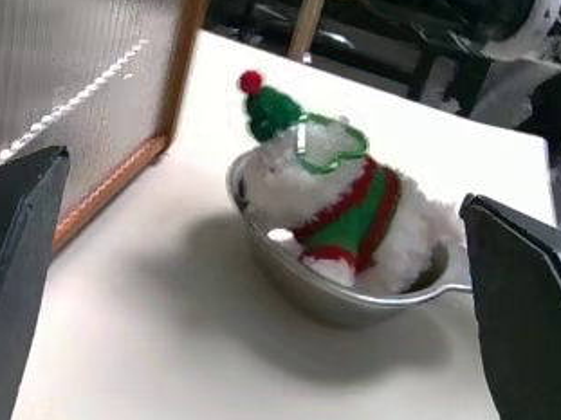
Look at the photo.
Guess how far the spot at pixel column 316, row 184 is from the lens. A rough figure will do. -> 0.38 m, roughly.
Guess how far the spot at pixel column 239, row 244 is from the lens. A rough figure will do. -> 0.42 m, roughly.
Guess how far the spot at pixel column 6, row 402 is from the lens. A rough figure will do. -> 0.08 m, roughly.
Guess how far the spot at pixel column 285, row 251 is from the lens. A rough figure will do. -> 0.37 m, roughly.
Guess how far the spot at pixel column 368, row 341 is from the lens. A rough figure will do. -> 0.39 m, roughly.
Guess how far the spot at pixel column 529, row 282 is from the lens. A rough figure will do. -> 0.09 m, roughly.
